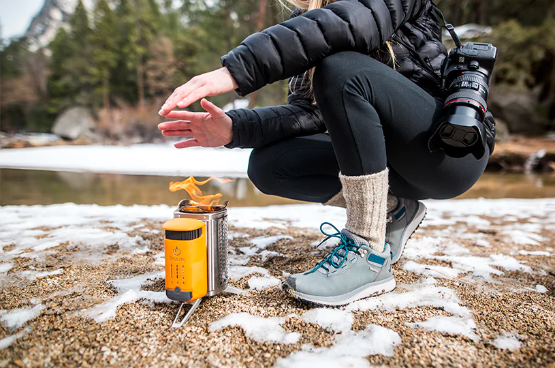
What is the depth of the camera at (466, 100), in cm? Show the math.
Edge pixels: (469, 42), (455, 157)
Actual span ≈ 31.9 cm
Span in pixels = √((469 − 455)² + (157 − 42)²) = 116 px
Focal length ≈ 350 px
Distance from the camera = focal length × actual span ÷ span in pixels = 350 × 31.9 ÷ 116 = 96.2 cm
